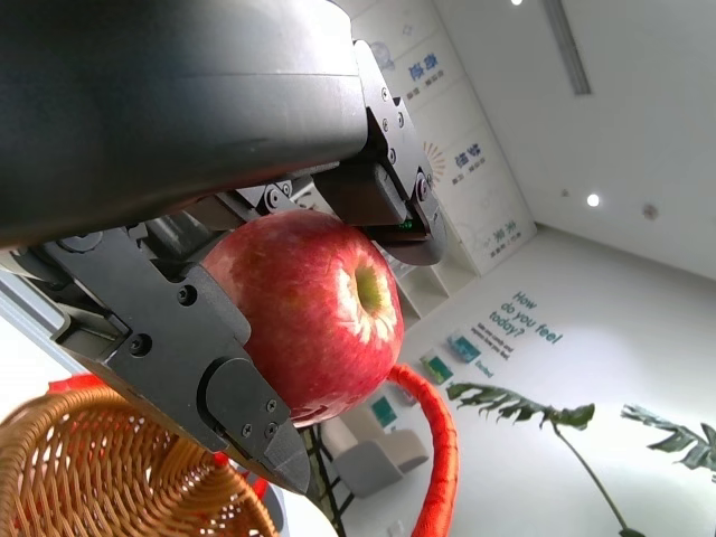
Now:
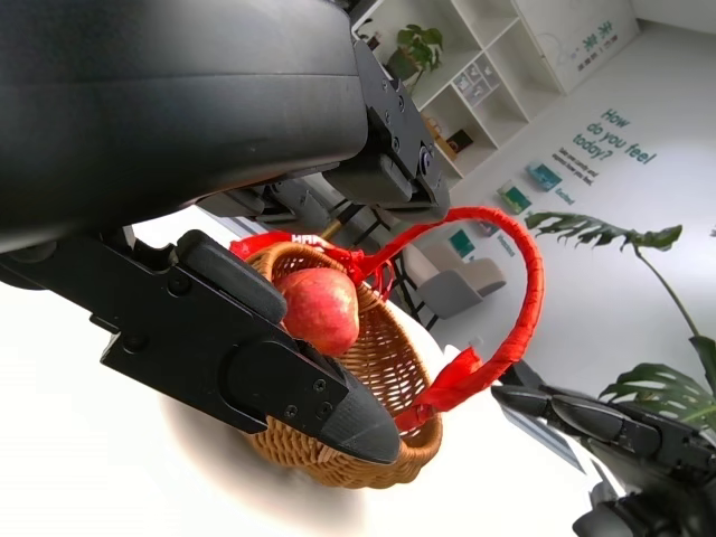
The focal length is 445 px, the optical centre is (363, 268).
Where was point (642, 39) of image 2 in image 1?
[539, 239]
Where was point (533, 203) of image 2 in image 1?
[454, 373]
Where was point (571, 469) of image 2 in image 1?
out of view
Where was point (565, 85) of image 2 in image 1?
[480, 268]
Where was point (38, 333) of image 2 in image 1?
out of view
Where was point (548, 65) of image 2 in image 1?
[465, 249]
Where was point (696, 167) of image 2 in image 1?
[598, 349]
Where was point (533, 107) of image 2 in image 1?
[452, 285]
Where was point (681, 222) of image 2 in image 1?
[593, 400]
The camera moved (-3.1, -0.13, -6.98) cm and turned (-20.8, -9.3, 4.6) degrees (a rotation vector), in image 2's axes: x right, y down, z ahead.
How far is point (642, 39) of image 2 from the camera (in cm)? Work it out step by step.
Match in image 1: (539, 239)
Lens distortion: small
Corrected for the turn = (539, 239) rotated by (20.8, 9.3, -4.6) degrees = (644, 33)
Shift in y = 33 - 39 = -6 px, too small to triangulate
Estimated depth ~ 342.5 cm
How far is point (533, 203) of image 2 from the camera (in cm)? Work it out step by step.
Match in image 1: (454, 373)
Lens distortion: small
Corrected for the turn = (454, 373) rotated by (20.8, 9.3, -4.6) degrees = (533, 199)
Shift in y = 199 - 203 = -4 px, too small to triangulate
Estimated depth ~ 339.7 cm
